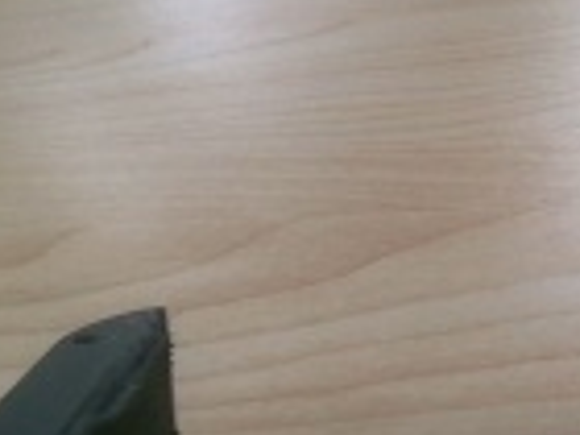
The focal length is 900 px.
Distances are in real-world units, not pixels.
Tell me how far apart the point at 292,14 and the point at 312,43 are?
24 mm

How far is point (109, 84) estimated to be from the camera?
11.42 inches

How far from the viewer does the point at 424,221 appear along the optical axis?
0.201 metres

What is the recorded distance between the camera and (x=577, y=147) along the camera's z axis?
210 mm

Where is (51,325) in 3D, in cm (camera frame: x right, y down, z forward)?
(-5.1, 2.4, 20.3)

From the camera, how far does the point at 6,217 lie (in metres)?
0.242

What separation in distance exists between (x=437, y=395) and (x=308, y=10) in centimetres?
17.2

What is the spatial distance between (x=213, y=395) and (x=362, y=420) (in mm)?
31

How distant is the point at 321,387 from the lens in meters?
0.169

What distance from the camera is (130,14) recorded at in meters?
0.329

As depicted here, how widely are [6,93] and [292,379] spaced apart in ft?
0.562

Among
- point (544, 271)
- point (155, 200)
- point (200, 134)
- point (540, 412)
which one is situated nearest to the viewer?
point (540, 412)

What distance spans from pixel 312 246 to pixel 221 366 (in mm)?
38

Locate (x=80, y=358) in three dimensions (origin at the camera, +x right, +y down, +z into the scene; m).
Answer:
(-0.020, 0.014, 0.089)

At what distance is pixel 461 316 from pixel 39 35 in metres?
0.215

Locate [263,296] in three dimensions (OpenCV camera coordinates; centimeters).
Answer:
(-0.5, 1.7, 19.4)

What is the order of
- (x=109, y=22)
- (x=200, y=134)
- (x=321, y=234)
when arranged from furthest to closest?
1. (x=109, y=22)
2. (x=200, y=134)
3. (x=321, y=234)

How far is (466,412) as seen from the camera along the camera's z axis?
6.12 inches

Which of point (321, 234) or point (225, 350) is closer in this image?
point (225, 350)

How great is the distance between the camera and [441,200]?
8.10 inches

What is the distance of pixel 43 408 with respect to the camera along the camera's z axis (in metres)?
0.079

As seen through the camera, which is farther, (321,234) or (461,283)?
(321,234)

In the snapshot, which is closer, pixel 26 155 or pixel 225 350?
pixel 225 350
